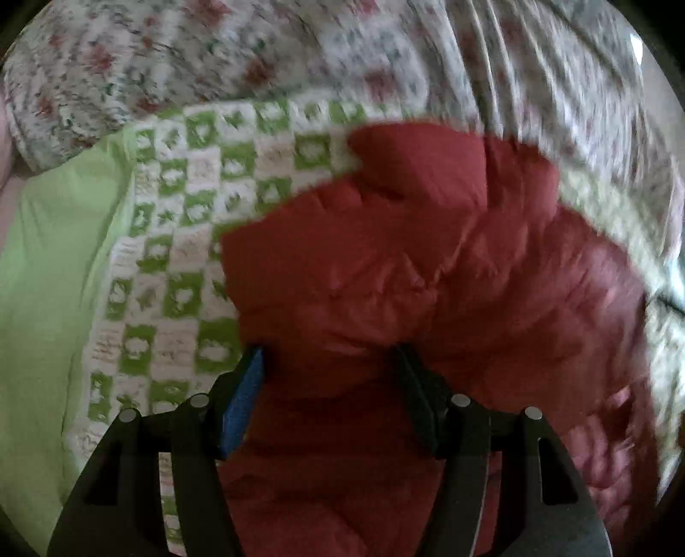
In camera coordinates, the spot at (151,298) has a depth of 19.9 centimetres.
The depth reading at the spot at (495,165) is 21.7 centimetres.
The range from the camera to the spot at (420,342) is 13.5 centimetres.
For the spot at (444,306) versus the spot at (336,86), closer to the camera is the spot at (444,306).
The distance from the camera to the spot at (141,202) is 23.8 centimetres.
